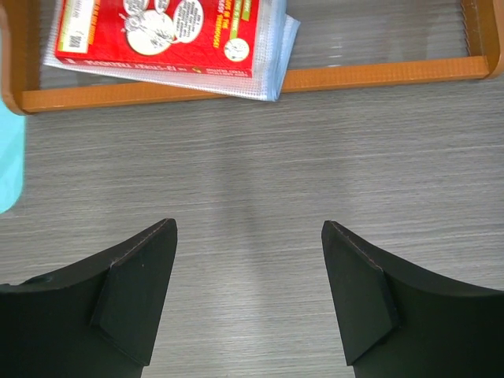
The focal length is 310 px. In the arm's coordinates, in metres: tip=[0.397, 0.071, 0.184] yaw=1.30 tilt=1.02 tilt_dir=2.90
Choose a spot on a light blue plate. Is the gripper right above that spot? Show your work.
Light blue plate: at (11, 122)
Where the gripper would land: (257, 230)
Offset right in the image ≈ -0.267 m
Offset up in the image ≈ 0.112 m
Image right, in the arm's axes = (cos(yaw), sin(yaw)) = (cos(1.30), sin(1.30)) = (0.267, 0.964)
Image up, in the arm's axes = (-sin(yaw), cos(yaw)) = (-0.964, 0.267)
Move = offset right × image right + offset up × image up = -0.267 × (0.267, 0.964) + 0.112 × (-0.964, 0.267) = (-0.179, -0.227) m
New position = tip + move = (0.397, 0.071) + (-0.179, -0.227) = (0.218, -0.156) m
Length of the move = √((-0.179)² + (-0.227)²) = 0.289 m
Lined up (within 0.02 m)? 0.289 ≥ 0.02, so no
